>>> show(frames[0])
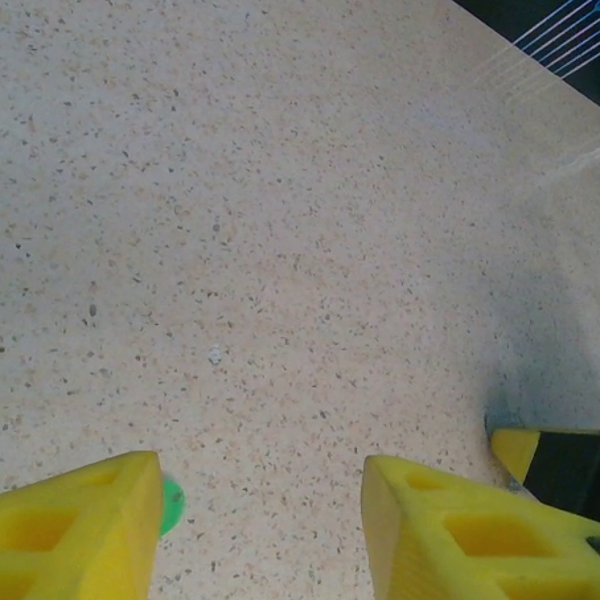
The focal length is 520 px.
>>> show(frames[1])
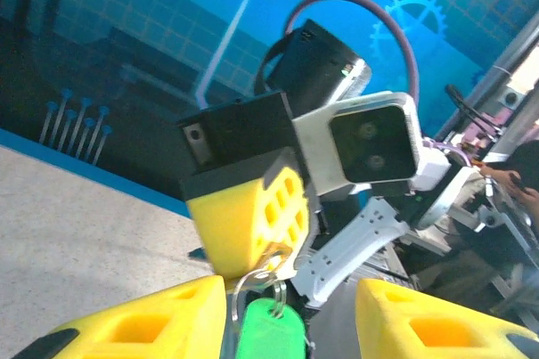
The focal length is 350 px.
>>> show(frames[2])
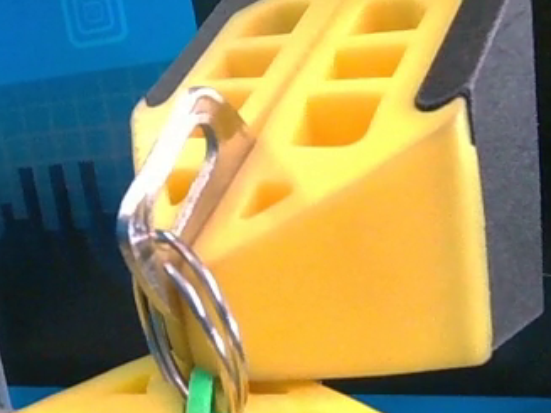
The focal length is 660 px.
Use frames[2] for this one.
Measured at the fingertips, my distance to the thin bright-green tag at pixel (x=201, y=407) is 2.3cm.
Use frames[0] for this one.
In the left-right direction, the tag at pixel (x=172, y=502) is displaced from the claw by 3.8cm left.
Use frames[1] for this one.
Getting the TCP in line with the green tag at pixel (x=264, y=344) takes 0.8cm left and 3.0cm down.
